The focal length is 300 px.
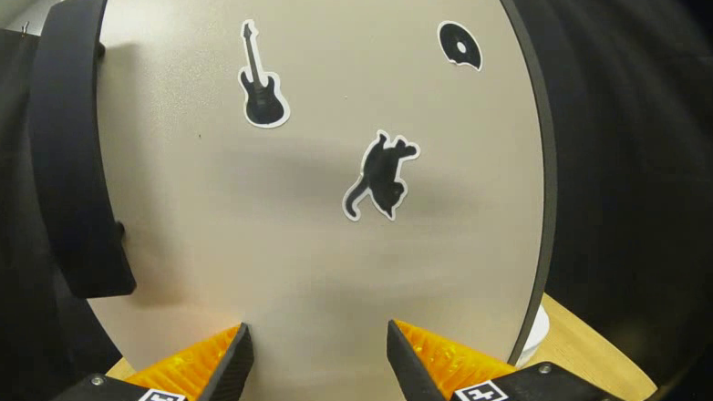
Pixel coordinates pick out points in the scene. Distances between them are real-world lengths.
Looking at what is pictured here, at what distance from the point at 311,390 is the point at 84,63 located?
0.265 metres

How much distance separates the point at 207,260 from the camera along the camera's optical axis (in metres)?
0.132

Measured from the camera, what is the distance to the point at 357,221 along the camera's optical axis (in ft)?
0.504

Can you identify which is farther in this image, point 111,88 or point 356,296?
point 356,296

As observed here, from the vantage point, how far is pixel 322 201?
14.5 centimetres

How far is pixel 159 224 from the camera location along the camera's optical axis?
0.397 ft

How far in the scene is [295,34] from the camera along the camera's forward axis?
0.124 m

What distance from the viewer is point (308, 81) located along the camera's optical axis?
0.430ft

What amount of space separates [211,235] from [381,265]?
0.095m

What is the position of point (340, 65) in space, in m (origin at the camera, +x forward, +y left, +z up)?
(0.134, 0.006, 0.078)

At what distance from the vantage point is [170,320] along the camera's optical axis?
5.17 inches

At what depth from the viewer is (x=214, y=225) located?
0.427 ft

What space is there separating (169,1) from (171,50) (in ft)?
0.124

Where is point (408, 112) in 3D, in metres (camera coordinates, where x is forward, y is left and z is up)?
(0.152, -0.030, 0.054)

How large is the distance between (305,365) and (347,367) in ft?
0.098
